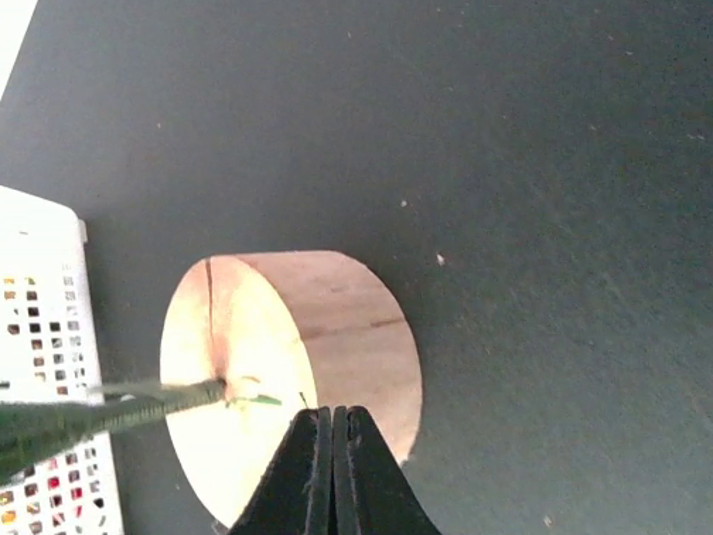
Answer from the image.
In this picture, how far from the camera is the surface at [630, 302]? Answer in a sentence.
From where the picture was taken, the surface at [630, 302] is about 14.8 centimeters away.
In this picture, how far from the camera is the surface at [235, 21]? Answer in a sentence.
From where the picture was taken, the surface at [235, 21] is about 25.9 centimeters away.
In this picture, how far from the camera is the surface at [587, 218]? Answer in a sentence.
From where the picture was taken, the surface at [587, 218] is about 15.3 centimeters away.
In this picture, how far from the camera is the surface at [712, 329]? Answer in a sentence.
From where the picture was taken, the surface at [712, 329] is about 13.6 centimeters away.
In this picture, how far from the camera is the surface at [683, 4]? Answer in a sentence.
From where the picture was taken, the surface at [683, 4] is about 13.5 centimeters away.
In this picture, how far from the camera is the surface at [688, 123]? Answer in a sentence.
From where the picture was taken, the surface at [688, 123] is about 13.6 centimeters away.
